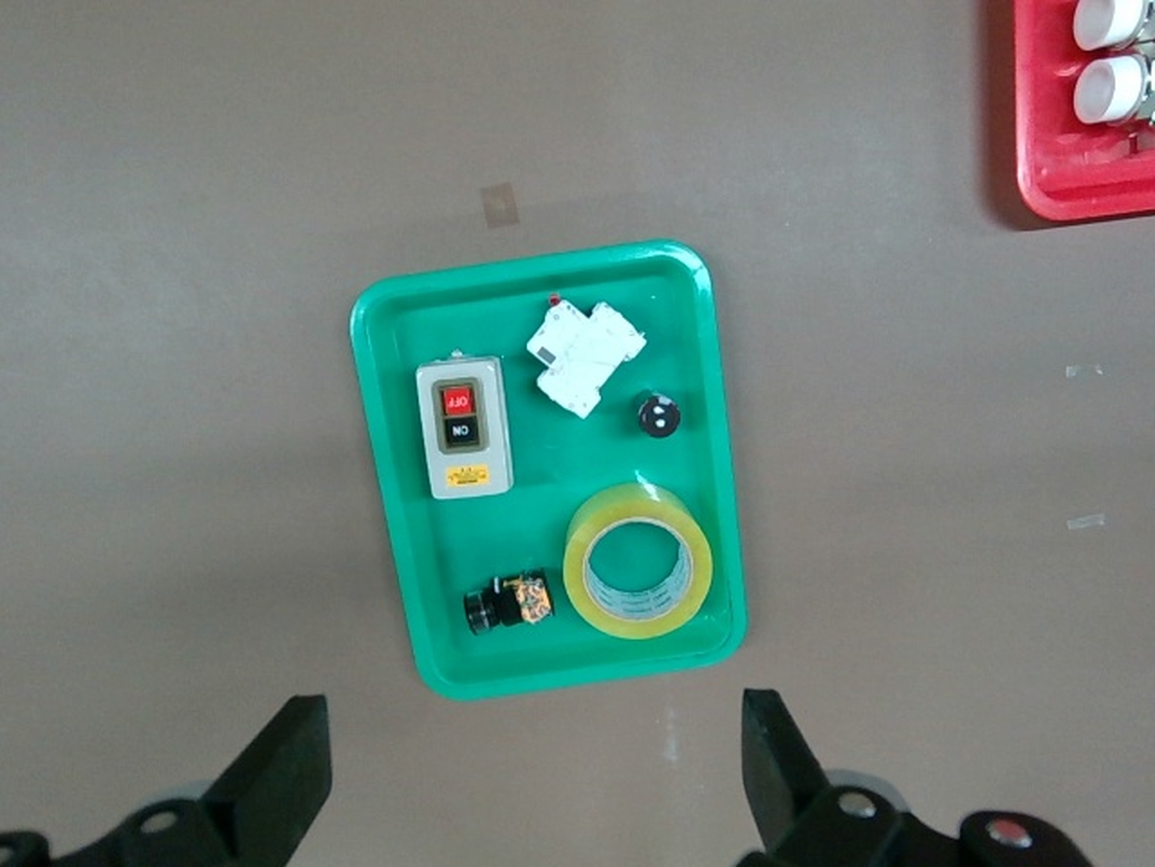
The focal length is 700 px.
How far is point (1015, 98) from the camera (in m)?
0.501
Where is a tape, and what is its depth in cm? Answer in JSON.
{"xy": [652, 613], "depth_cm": 53.4}
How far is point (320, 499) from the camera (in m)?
0.552
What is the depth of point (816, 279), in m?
0.531
